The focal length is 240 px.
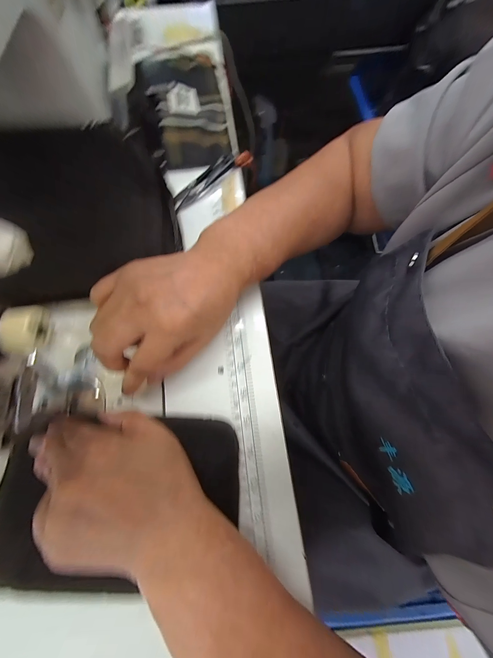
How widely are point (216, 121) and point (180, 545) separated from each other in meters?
0.435

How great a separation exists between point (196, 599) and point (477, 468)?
178 millimetres

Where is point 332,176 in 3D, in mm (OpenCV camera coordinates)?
(90, -159, 248)

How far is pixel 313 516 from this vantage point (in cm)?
28.0

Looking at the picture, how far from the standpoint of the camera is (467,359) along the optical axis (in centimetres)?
13.7

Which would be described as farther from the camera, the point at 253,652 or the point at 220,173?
the point at 220,173

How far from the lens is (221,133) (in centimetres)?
30.8

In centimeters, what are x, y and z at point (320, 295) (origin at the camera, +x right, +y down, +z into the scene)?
(13.3, -5.9, 42.6)

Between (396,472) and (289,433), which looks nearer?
(396,472)

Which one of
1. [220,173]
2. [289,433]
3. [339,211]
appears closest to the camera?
[339,211]

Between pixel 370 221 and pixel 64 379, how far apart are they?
36.5cm

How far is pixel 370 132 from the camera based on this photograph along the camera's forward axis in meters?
0.244

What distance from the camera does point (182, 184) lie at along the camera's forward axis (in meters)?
0.286

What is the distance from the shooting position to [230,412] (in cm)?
21.8

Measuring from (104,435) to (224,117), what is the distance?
1.278ft

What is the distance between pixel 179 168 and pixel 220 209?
7.9 cm

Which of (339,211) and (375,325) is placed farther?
(339,211)

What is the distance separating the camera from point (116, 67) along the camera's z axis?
0.251m

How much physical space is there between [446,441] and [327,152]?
28.9 centimetres

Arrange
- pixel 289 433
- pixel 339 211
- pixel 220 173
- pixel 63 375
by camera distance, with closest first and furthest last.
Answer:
pixel 63 375
pixel 339 211
pixel 220 173
pixel 289 433

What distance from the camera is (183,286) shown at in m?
0.178

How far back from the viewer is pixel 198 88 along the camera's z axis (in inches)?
12.61

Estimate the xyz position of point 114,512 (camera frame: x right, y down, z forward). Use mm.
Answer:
(-81, 113, 146)
